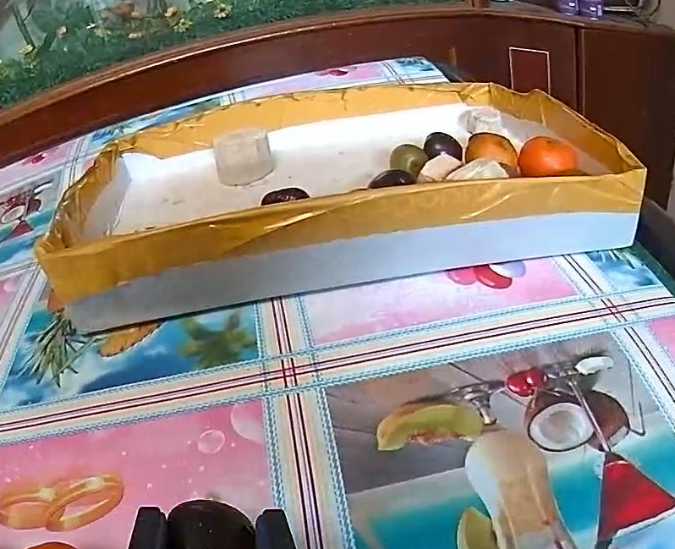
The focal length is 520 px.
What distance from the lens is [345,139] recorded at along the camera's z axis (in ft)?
1.189

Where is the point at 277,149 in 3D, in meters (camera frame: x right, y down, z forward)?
(-0.038, -0.088, 0.356)

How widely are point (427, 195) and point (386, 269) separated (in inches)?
1.60

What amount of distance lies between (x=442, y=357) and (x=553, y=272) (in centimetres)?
8.1

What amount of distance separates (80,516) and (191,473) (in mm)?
42

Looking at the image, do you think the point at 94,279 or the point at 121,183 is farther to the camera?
the point at 121,183

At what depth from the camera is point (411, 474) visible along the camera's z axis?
154mm

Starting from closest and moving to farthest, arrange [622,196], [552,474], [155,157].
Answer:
[552,474]
[622,196]
[155,157]

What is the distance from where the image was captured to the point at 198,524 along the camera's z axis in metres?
0.103

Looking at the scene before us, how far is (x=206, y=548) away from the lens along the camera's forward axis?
3.95 inches

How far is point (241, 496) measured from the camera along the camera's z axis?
0.151 meters

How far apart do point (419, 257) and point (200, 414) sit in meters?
0.116

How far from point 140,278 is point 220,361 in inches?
1.94

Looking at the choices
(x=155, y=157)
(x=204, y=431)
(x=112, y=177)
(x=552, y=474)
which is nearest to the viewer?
(x=552, y=474)

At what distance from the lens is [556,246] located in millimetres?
238

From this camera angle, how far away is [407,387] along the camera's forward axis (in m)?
0.183

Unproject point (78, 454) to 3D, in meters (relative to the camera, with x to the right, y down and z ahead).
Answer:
(-0.096, 0.066, 0.167)

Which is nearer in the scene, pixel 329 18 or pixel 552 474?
pixel 552 474

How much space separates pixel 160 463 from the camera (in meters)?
0.163

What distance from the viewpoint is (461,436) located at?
0.164 m

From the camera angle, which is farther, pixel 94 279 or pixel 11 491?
pixel 94 279

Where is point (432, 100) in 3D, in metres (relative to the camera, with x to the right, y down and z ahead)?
(0.077, -0.133, 0.376)

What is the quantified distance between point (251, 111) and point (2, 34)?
1071mm
